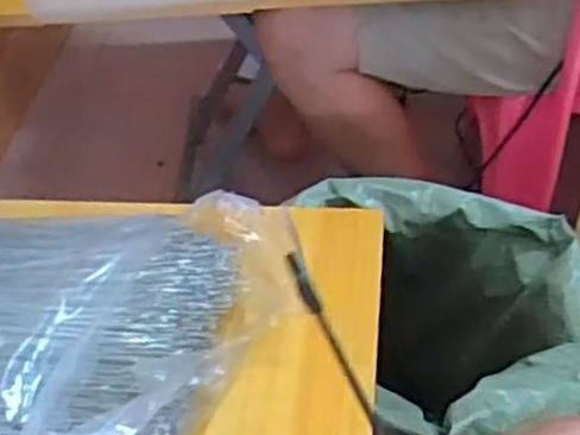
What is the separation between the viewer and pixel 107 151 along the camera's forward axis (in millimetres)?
1631

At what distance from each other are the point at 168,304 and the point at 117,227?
8.4 cm

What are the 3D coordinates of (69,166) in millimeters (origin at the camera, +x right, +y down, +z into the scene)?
(-416, -95, 1597)

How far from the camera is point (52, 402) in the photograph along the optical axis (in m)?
0.470

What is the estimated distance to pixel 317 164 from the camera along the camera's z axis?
4.683 feet

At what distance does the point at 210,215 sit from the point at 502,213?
1.091 ft

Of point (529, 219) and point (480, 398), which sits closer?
point (480, 398)

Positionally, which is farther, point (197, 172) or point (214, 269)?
point (197, 172)

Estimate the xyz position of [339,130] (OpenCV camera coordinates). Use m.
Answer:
(0.058, -0.103, 1.010)

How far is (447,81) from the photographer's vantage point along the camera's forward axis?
100.0 cm

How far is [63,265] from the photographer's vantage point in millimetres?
557

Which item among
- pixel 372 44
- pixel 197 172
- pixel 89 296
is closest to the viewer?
pixel 89 296

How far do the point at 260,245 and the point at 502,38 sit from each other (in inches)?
18.93

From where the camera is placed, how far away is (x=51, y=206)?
0.636 metres

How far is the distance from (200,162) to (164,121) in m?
0.255

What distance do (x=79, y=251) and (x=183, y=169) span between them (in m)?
0.898

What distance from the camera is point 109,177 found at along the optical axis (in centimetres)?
165.4

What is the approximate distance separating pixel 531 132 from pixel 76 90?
865 millimetres

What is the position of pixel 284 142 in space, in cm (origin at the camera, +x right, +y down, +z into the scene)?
(-0.9, -11.8, 133.0)

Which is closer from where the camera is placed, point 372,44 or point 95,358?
point 95,358

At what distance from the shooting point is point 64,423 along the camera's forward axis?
46.3 centimetres

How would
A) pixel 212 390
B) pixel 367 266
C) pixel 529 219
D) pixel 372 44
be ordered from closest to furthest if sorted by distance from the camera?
pixel 212 390
pixel 367 266
pixel 529 219
pixel 372 44

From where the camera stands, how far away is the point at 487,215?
0.808 m
